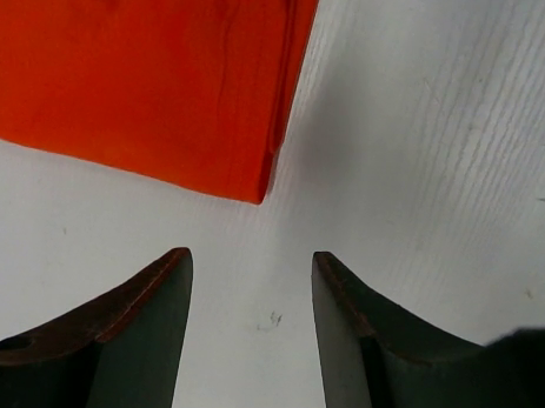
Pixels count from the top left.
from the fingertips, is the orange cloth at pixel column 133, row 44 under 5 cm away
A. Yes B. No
B.

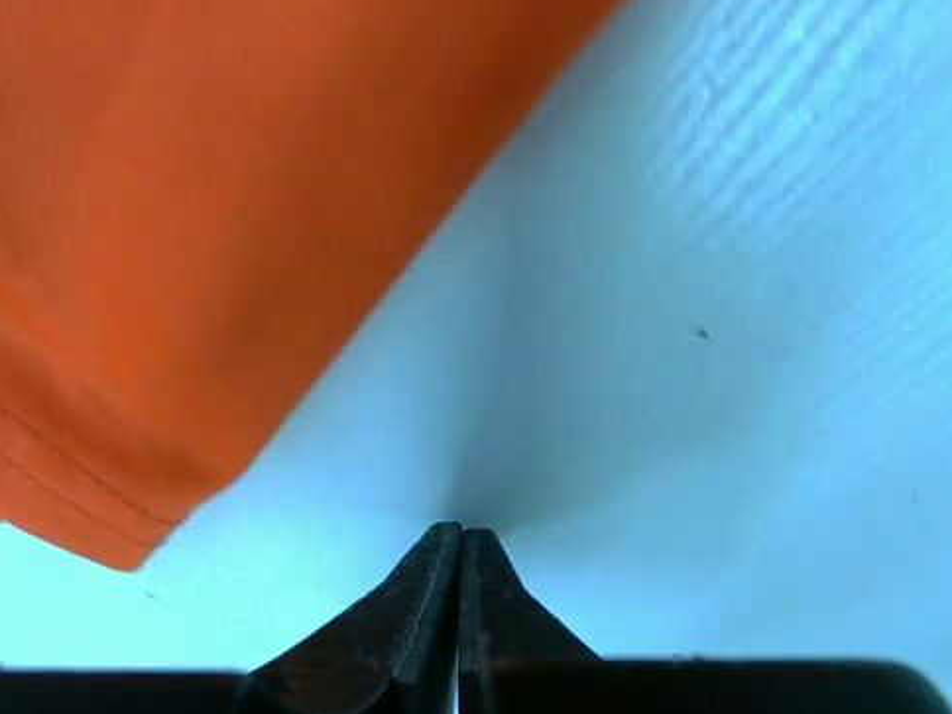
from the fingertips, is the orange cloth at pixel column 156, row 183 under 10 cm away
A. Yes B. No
A.

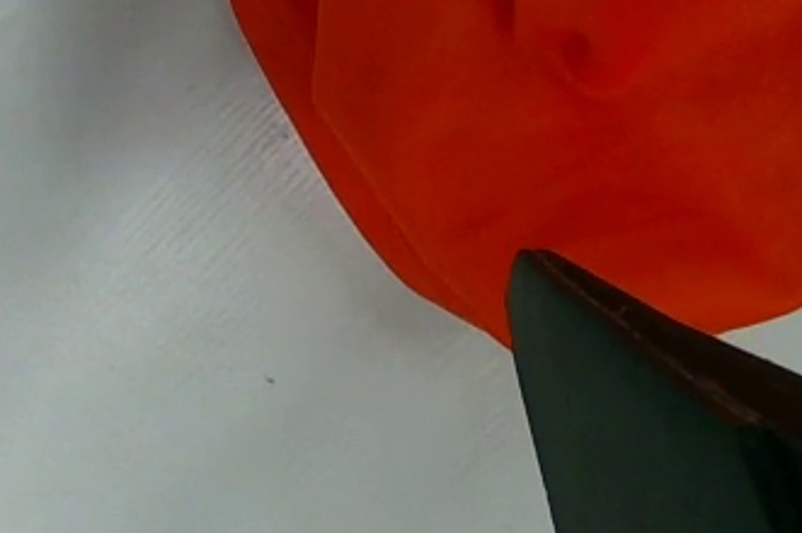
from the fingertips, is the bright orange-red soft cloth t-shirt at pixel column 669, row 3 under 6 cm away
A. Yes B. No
B.

